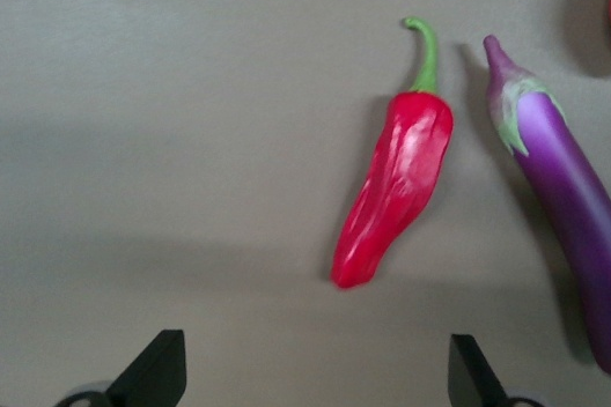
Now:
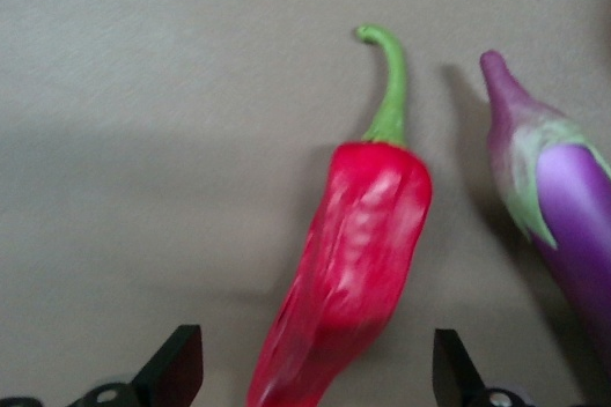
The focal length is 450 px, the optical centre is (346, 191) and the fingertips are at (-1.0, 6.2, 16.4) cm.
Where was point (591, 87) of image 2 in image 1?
[552, 58]
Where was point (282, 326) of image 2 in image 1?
[359, 210]
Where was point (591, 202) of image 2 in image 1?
[550, 128]
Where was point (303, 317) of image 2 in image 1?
[376, 201]
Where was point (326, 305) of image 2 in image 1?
[393, 190]
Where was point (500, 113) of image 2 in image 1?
[495, 74]
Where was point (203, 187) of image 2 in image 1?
[300, 124]
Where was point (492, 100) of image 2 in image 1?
[490, 66]
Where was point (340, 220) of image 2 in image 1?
[400, 140]
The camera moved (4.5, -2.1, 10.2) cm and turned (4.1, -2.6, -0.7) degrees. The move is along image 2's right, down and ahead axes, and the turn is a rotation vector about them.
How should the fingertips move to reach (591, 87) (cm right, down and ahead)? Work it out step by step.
Match in image 1: (552, 58)
Lens distortion: small, but the shift is too small to rely on once the turn is undone
Depth ≈ 18.3 cm
Right of the camera ≈ 10.1 cm
Down from the camera ≈ -4.3 cm
Offset = (right, down, depth) - fingertips = (10.1, -4.3, 18.3) - (-1.0, 6.2, 16.4) = (11.1, -10.5, 1.9) cm
Between the fingers? no
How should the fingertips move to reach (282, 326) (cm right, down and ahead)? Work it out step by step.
Match in image 1: (359, 210)
Lens distortion: small
With the camera's turn undone = (359, 210) rotated by (-4.1, 2.6, 0.7) degrees = (379, 243)
Shift in x = 379 - 282 = 97 px
Pixels from centre = 379 - 346 = 33 px
Depth = (focal length * move right - pixels from centre * move ahead) / shift = (450 * 4.5 - 33 * 10.2) / 97 = (2025 - 336.6) / 97 = 1688.4 / 97 = 17.4 cm
Right of the camera = (x - centre x) * depth / focal length = (282 - 346) * 17.4 / 450 = -2.5 cm
Down from the camera = (y - centre y) * depth / focal length = (326 - 191) * 17.4 / 450 = 5.2 cm
Offset = (right, down, depth) - fingertips = (-2.5, 5.2, 17.4) - (-1.0, 6.2, 16.4) = (-1.5, -1.0, 1.0) cm
Between the fingers? maybe
